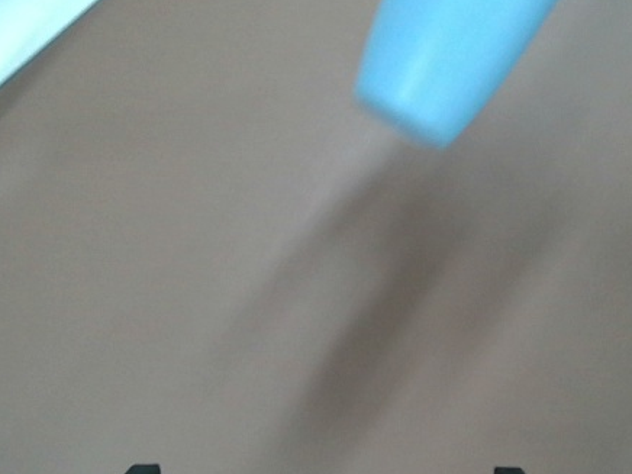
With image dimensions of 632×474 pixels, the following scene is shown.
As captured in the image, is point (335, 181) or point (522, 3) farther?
point (335, 181)

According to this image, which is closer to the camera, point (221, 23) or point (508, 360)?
point (508, 360)

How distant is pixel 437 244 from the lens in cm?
69.2

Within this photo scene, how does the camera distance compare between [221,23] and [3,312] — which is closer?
[3,312]

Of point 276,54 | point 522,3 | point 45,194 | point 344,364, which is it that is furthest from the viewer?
point 276,54

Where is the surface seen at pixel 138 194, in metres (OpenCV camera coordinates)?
(-0.211, -0.049, 0.698)

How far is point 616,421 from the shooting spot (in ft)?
2.07

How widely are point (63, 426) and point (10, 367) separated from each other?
0.09 m

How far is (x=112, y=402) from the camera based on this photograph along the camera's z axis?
0.62m

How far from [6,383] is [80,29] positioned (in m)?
0.45

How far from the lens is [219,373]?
2.086ft

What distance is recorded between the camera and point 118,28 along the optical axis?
76.8cm

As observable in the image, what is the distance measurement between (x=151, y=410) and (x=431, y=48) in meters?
0.49

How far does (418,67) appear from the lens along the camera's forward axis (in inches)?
13.21

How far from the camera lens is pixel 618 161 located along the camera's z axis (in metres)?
0.74

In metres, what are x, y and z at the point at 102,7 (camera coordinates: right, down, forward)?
(-0.274, -0.294, 0.777)

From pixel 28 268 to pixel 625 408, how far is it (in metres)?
0.72

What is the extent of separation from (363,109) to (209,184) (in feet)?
0.72

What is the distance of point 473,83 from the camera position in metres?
0.34

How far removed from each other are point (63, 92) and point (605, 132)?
2.318ft

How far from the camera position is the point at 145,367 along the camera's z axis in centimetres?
63.5

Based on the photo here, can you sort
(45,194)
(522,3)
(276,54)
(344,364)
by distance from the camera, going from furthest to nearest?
(276,54) > (45,194) > (344,364) > (522,3)

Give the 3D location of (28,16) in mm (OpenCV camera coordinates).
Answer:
(-363, -278, 770)
